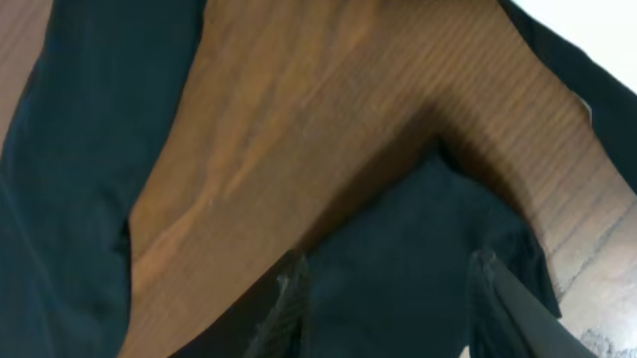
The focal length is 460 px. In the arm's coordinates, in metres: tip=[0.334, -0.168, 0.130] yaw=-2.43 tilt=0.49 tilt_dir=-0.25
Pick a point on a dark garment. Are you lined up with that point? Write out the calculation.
Dark garment: at (37, 316)
Spot straight below the gripper: (471, 180)
Offset right in the picture: about -0.303 m
Offset up in the picture: about -0.116 m
Picture right, in the arm's axes = (cos(yaw), sin(yaw)) = (cos(-2.43), sin(-2.43)) = (-0.757, -0.653)
Picture up, in the arm's axes = (-sin(yaw), cos(yaw)) = (0.653, -0.757)
Move = offset right * picture right + offset up * picture up = -0.303 * (-0.757, -0.653) + (-0.116) * (0.653, -0.757) = (0.154, 0.286) m
Target = tip + move = (0.334, -0.168) + (0.154, 0.286) = (0.488, 0.118) m
Distance to move = sqrt(0.154^2 + 0.286^2) = 0.325 m
Lined up (within 0.02 m)? 0.325 >= 0.02, so no
